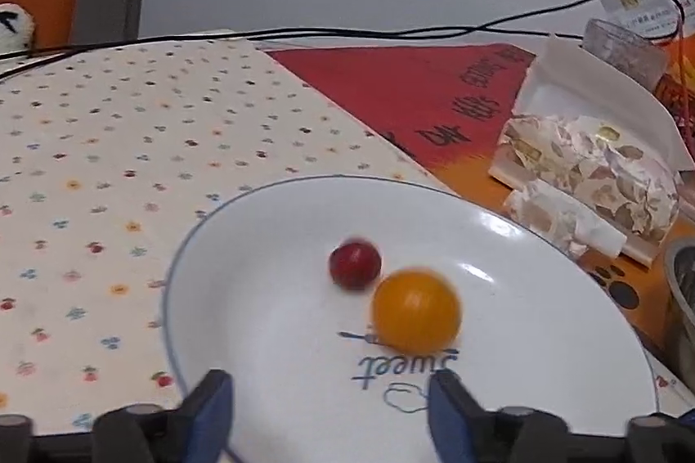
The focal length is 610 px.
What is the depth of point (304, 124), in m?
0.440
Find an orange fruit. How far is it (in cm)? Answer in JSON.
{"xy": [416, 312], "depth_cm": 24.7}
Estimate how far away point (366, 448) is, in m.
0.220
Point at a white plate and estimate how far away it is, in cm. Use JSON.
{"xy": [567, 389], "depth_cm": 25.4}
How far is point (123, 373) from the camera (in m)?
0.228
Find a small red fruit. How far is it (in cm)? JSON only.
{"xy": [355, 264], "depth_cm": 28.0}
